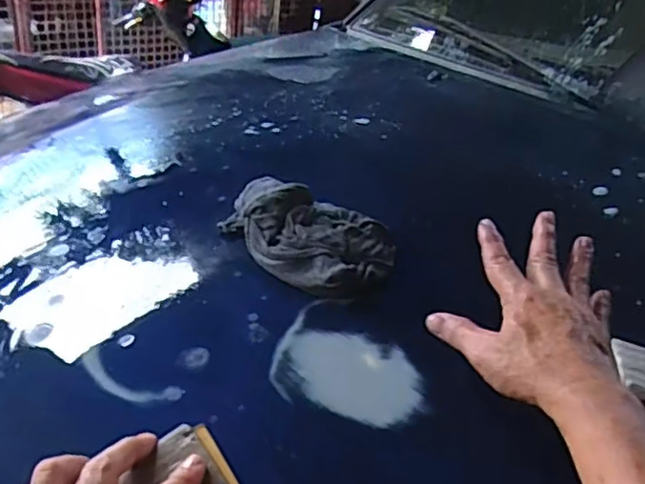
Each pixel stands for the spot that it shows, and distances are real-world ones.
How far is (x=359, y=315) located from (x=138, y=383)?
7.80 inches

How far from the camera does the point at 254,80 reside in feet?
3.825

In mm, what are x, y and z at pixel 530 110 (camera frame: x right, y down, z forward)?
(348, -221, 1065)

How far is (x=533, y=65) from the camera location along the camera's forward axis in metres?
1.284

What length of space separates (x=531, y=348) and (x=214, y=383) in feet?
0.815

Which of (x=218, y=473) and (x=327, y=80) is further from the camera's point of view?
(x=327, y=80)

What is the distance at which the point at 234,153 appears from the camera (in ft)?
2.812

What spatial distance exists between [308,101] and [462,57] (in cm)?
51.6

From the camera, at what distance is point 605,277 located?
2.086 feet

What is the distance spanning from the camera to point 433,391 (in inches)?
19.69

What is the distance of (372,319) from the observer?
1.858 feet

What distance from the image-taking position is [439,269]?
621 millimetres

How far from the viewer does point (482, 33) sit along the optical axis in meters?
1.419

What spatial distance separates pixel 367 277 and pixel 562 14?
1.023 meters

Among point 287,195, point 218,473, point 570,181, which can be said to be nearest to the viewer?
point 218,473

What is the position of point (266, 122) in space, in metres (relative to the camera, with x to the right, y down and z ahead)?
(-0.086, -0.182, 0.966)

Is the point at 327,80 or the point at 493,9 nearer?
the point at 327,80

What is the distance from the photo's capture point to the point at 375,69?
1239 millimetres

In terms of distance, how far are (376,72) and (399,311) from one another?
748 mm

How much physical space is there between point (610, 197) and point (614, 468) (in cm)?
50.9

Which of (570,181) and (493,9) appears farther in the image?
(493,9)

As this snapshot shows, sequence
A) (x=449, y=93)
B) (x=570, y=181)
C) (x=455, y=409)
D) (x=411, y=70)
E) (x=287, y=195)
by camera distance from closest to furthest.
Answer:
(x=455, y=409)
(x=287, y=195)
(x=570, y=181)
(x=449, y=93)
(x=411, y=70)

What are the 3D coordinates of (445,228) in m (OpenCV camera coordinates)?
(0.136, -0.015, 0.703)
